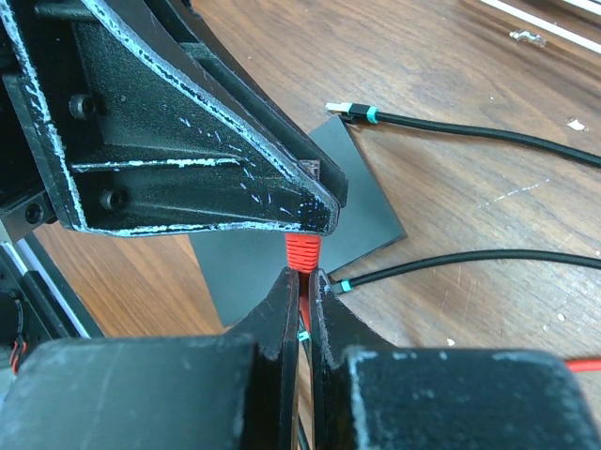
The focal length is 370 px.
**For this image, determine the depth of the spot at [179, 115]. (Unit: centimeters) Leave out the unit.**
10.4

**For this image, determine the depth of the spot at [300, 379]. (Unit: centimeters) Leave out the unit.**
28.9

**Tell me how far it is between the spot at [300, 379] and the spot at [386, 167]. (Unit: centimeters) Leave out the unit.**
17.6

**how far apart the spot at [544, 367] and the spot at [179, 115]
(Unit: centimeters) Leave out the unit.**
10.2

